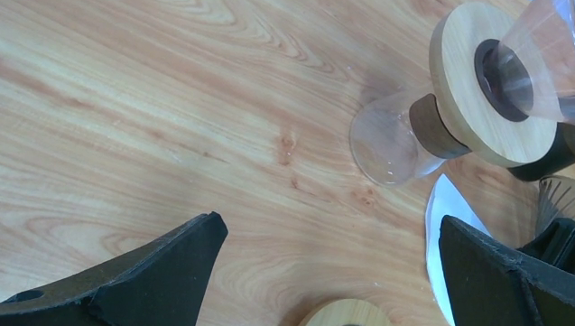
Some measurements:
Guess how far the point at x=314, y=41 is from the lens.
384 mm
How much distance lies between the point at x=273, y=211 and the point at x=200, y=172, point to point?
65 mm
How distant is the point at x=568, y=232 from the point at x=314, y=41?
278 mm
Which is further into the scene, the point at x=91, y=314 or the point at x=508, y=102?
the point at x=508, y=102
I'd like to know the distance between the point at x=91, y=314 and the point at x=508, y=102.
260 mm
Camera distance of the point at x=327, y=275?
323 mm
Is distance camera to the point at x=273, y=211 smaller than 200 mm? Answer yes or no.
no
